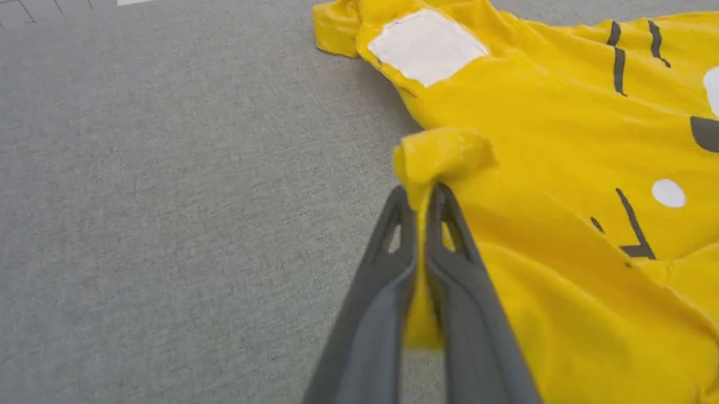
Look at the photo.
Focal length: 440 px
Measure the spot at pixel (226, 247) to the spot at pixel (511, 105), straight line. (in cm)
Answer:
16.1 centimetres
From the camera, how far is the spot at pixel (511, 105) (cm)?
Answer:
22.5 centimetres
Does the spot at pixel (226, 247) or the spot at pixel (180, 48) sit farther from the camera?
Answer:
The spot at pixel (180, 48)
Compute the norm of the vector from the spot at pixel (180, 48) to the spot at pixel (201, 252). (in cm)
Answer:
15.8 centimetres
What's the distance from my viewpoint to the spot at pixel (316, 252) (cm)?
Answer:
20.6 centimetres
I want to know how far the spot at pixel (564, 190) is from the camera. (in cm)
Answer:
20.5 centimetres
